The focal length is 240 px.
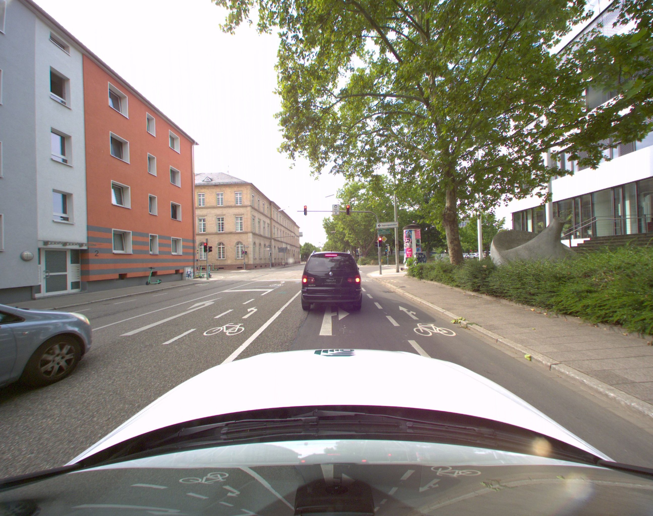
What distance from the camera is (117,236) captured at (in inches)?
590

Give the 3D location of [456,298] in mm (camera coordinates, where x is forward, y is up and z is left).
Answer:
(7932, -1348, -4071)

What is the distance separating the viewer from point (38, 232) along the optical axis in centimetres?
1034

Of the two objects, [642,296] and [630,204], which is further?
[630,204]

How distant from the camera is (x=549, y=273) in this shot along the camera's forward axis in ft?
18.4

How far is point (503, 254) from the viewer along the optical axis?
790cm

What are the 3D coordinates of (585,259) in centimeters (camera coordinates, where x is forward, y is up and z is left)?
(534, -6, -555)

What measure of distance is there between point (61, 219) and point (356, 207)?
36.3 m

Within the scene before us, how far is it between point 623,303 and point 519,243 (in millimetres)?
5289

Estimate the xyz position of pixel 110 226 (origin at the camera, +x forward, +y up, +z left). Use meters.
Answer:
(13.74, 1.69, 12.40)

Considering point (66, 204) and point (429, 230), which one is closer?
point (66, 204)

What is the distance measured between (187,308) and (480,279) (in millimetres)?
9571

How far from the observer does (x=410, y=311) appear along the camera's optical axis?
22.5 feet

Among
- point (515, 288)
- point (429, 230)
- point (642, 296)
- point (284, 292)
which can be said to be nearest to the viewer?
point (642, 296)

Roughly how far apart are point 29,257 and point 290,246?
61604 millimetres

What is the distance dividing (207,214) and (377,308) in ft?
127

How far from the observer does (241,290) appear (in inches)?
485

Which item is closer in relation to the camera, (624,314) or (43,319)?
(43,319)

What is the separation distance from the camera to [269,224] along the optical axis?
50.0m

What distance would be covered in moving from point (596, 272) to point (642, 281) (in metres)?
0.80

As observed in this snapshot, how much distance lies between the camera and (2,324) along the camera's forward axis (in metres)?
2.67

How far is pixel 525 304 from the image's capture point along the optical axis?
6256 millimetres

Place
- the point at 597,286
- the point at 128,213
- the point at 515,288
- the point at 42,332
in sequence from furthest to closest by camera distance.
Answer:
the point at 128,213, the point at 515,288, the point at 597,286, the point at 42,332
